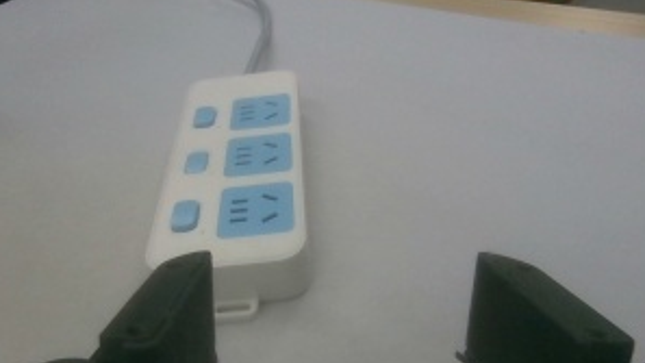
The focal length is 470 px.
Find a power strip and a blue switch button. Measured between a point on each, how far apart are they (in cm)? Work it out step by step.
Power strip: pixel (229, 214), depth: about 21.7 cm
Blue switch button: pixel (185, 218), depth: about 21.6 cm
Gap in the image plane: about 2.0 cm
Depth gap = 21.7 - 21.6 = 0.1 cm
Distance = sqrt(gap in the image plane^2 + depth gap^2) = sqrt(2.0^2 + 0.1^2) = 2.0 cm
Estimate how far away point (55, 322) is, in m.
0.223
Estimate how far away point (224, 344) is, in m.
0.206
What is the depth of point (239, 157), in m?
0.245
